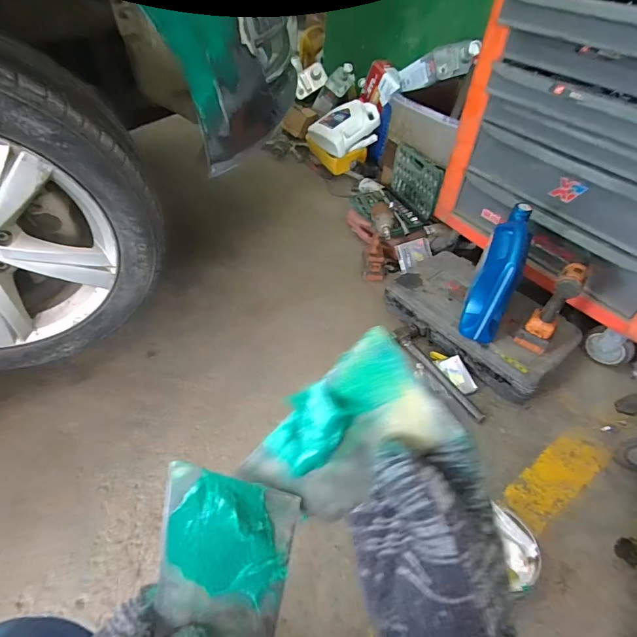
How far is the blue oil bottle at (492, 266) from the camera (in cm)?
103.8
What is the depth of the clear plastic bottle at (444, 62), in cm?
141.9
